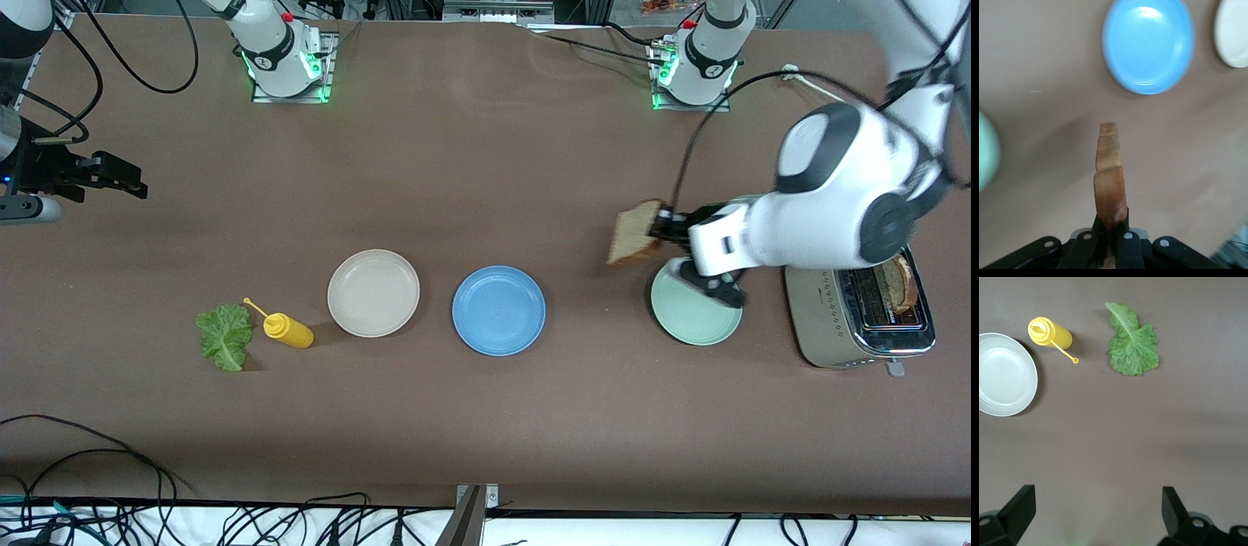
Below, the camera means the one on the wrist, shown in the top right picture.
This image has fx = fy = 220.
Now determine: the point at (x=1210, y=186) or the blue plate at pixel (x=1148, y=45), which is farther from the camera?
the point at (x=1210, y=186)

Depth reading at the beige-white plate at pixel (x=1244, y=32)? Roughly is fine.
around 52 centimeters

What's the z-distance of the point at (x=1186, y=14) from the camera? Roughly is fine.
around 43 centimeters

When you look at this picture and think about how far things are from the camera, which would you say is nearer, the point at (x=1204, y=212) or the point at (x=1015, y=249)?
the point at (x=1015, y=249)

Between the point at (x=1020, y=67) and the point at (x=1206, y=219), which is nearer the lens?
the point at (x=1020, y=67)

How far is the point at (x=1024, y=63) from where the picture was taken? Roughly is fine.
around 37 centimeters

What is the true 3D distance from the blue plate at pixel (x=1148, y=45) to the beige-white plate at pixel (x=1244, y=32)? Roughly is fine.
around 28 centimeters

